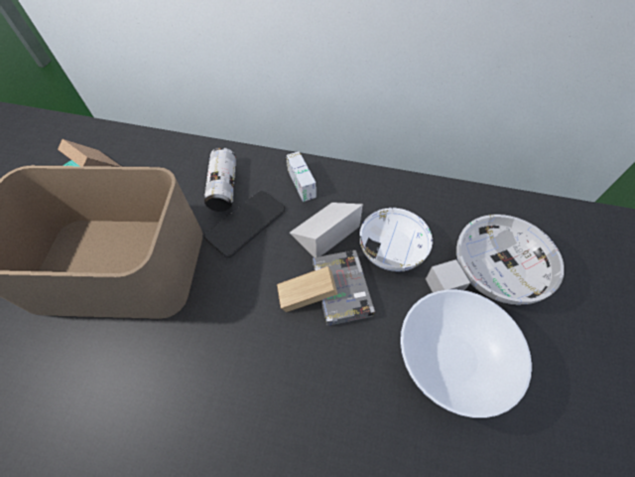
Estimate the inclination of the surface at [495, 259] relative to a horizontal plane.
0°

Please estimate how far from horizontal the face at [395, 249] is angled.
0°

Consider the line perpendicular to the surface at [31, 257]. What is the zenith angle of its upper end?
90°

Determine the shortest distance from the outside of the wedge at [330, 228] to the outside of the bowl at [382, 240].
0.5 inches

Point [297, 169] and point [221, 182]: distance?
5.9 inches

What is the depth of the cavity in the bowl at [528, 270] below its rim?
1.8 inches

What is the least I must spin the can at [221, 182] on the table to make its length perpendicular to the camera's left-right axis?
2°

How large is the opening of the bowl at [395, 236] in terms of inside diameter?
4.8 inches

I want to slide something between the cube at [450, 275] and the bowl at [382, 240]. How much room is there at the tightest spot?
0.8 inches

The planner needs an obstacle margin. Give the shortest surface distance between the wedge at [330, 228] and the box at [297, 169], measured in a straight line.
1.3 inches

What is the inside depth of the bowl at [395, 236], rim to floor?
1.3 inches

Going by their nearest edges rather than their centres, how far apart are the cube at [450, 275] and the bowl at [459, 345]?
0.3 inches

